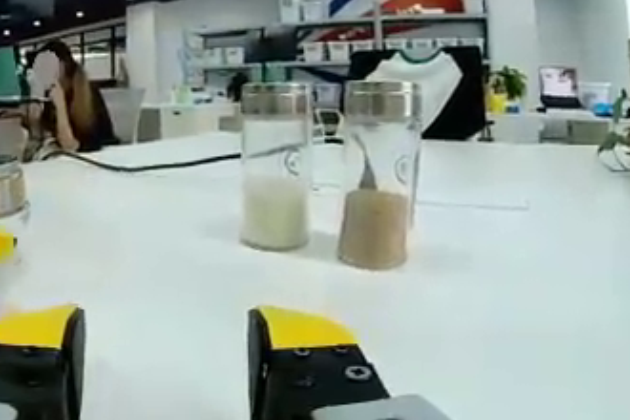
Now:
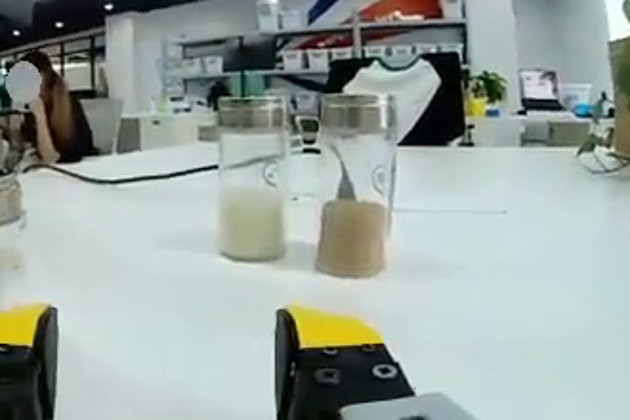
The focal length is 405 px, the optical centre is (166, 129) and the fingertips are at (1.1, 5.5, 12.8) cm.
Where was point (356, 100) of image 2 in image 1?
[380, 87]
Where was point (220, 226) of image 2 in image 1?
[243, 214]
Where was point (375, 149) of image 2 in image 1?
[398, 139]
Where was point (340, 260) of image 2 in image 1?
[362, 251]
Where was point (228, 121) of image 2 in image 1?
[251, 107]
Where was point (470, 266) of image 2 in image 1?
[490, 260]
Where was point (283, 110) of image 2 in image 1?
[306, 98]
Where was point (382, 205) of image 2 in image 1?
[405, 196]
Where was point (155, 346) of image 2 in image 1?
[176, 335]
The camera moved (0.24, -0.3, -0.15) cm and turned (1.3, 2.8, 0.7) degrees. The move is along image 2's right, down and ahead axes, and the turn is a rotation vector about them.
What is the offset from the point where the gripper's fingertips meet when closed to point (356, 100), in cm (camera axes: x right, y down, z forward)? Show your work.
In image 1: (380, 87)
Lens distortion: too large to triangulate
Depth ≈ 23.5 cm
Right of the camera ≈ 12.0 cm
Down from the camera ≈ -1.9 cm
From the fingertips = (right, down, depth) - fingertips = (12.0, -1.9, 23.5) - (1.1, 5.5, 12.8) = (10.9, -7.4, 10.7) cm
Between the fingers? no
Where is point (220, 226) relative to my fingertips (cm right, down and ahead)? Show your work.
In image 1: (243, 214)
Lens distortion: small
Corrected for the turn = (243, 214) rotated by (-1.3, -2.8, -0.7) degrees = (224, 222)
Parallax in x = 224 - 220 = 4 px, too small to triangulate
Depth ≈ 30.7 cm
Right of the camera ≈ 4.2 cm
Down from the camera ≈ 7.5 cm
From the fingertips = (right, down, depth) - fingertips = (4.2, 7.5, 30.7) - (1.1, 5.5, 12.8) = (3.1, 2.0, 17.9) cm
Between the fingers? no
